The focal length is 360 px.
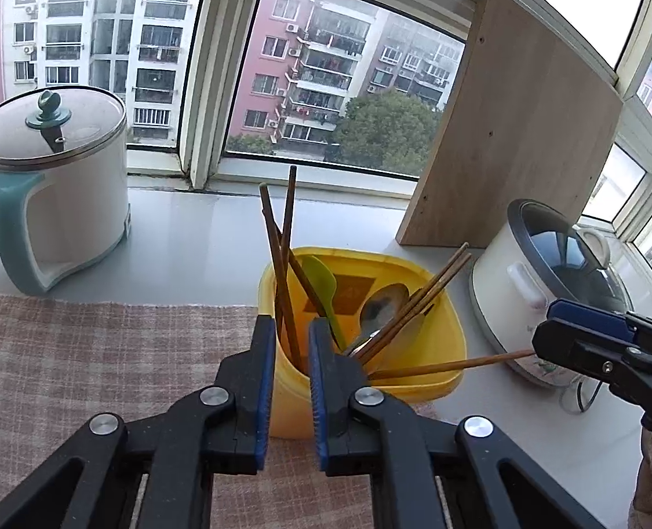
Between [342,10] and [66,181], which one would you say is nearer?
[66,181]

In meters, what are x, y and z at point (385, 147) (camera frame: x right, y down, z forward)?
(0.108, -0.203, 0.601)

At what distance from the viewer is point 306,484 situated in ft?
0.88

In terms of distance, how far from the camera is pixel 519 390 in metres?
0.42

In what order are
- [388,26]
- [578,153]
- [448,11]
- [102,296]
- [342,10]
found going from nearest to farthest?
[102,296] < [448,11] < [342,10] < [388,26] < [578,153]

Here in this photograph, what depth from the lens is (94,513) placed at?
0.04m

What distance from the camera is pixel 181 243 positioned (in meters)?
0.41

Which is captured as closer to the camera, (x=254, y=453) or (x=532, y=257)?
(x=254, y=453)

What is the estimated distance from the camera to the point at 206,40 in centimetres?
34.5

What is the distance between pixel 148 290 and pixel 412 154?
508 mm

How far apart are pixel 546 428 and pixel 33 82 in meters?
0.86

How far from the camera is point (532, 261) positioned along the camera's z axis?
14.56 inches

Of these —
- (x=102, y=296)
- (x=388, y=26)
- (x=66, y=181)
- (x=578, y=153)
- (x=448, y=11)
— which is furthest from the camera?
(x=578, y=153)

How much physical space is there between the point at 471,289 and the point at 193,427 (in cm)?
48.8

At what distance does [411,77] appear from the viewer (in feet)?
1.66

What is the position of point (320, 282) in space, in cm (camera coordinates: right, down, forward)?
(-0.4, 1.3, 26.8)

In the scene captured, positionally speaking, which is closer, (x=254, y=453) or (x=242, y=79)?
(x=254, y=453)

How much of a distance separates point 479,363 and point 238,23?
16.50 inches

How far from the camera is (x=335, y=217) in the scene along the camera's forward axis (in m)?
0.55

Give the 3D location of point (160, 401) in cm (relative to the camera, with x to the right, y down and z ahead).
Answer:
(-14.0, 12.2, 27.1)

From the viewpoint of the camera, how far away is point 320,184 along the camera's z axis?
56.6cm

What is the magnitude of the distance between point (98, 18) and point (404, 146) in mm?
536

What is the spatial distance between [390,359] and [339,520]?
0.15m
